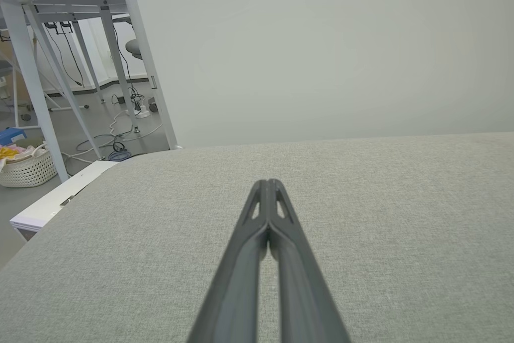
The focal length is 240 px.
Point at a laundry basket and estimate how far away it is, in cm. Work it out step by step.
Pixel: (29, 172)
Edges: (19, 160), (31, 186)
Span in the image = √((31 - 19)² + (186 - 160)²) = 29 px
Physical span ≈ 12.8 cm
Depth = focal length × physical span / span in the image = 240 × 12.8 / 29 = 105.9 cm
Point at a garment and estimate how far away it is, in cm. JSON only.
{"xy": [9, 152], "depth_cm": 111.6}
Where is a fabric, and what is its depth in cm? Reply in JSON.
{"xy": [435, 214], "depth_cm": 26.1}
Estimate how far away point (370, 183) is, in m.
0.319
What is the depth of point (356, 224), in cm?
26.2
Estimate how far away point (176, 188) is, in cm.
35.8
